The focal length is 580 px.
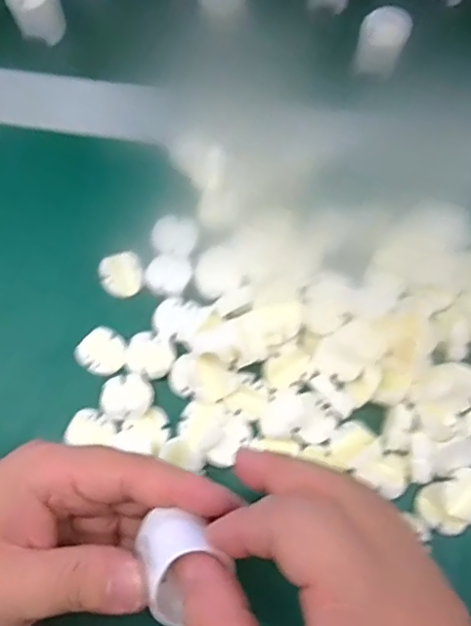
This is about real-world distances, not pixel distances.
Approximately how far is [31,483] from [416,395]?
0.20 meters

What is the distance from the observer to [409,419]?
31.0 cm

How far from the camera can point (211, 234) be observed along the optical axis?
35.6 cm

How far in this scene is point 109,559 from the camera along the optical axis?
0.695ft

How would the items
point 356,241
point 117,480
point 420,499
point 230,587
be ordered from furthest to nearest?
1. point 356,241
2. point 420,499
3. point 117,480
4. point 230,587

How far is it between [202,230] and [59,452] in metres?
0.17

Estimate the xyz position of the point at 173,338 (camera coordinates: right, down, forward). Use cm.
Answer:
(-3.6, 1.5, 33.8)

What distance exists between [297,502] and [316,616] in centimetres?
3.2

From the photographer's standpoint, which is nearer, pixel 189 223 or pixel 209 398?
pixel 209 398

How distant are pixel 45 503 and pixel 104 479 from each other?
0.03 metres

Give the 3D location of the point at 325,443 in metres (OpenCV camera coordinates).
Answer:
(0.050, 0.072, 0.320)

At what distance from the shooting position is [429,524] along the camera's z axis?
31.2cm

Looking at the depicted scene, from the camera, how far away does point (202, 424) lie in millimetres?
320

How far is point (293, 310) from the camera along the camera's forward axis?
0.33 meters

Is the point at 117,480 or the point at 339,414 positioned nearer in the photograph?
the point at 117,480

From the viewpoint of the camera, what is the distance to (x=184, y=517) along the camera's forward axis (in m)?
0.22

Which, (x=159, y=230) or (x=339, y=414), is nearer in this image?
(x=339, y=414)

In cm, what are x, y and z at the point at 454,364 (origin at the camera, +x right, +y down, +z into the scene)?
(12.3, 2.9, 32.9)

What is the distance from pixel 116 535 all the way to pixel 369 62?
1.093ft

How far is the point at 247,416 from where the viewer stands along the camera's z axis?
0.33 m

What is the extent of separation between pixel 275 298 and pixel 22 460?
16.3cm

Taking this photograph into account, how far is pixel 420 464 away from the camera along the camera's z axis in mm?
306

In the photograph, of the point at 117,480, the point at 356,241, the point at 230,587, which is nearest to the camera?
the point at 230,587
